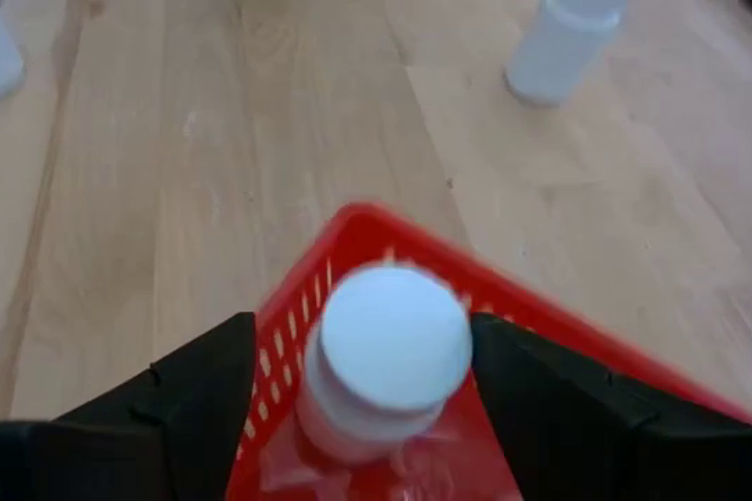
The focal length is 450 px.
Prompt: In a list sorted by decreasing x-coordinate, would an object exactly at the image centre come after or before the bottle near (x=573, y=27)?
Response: after

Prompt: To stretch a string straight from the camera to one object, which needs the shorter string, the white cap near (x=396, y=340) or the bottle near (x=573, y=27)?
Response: the white cap

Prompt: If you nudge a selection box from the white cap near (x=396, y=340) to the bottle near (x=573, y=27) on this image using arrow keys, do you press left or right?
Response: right

